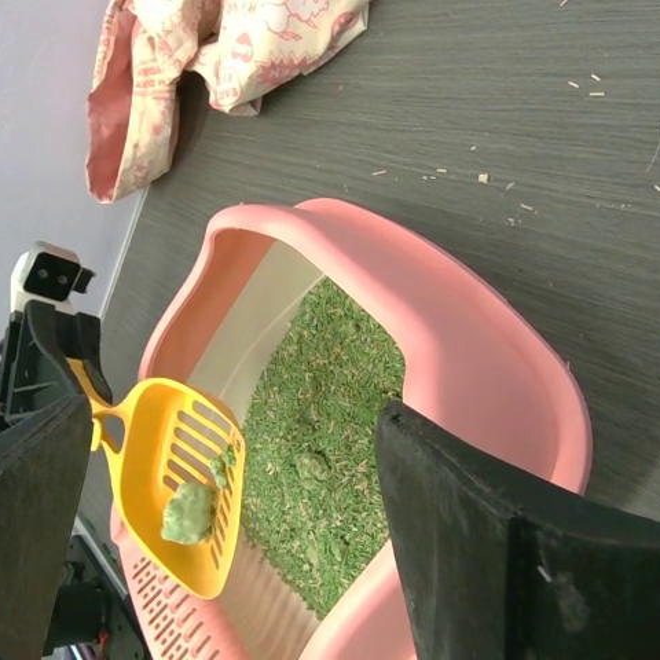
Compared with the fingertips, the yellow plastic scoop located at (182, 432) sits off to the side by 3.2 cm to the left.
Only counting the approach direction, the yellow plastic scoop is forward of the fingertip plane by 10.2 cm.
Measured against the claw, the litter box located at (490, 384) lies right.
Along the gripper's pointing direction, the litter box lies ahead of the fingertips by 7.0 cm.
